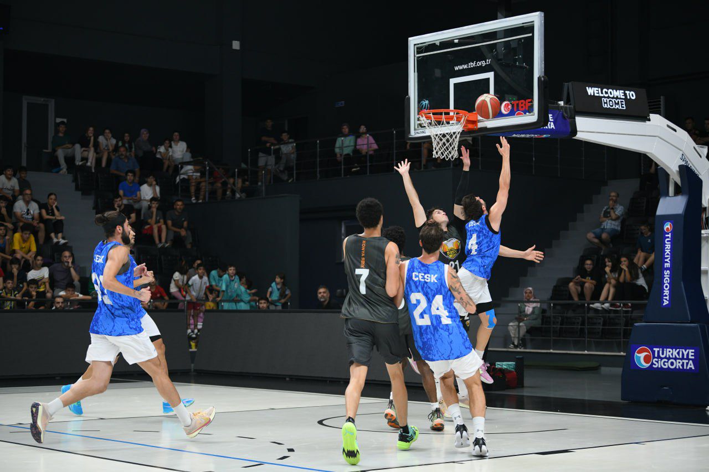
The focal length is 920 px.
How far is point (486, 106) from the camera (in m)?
11.195
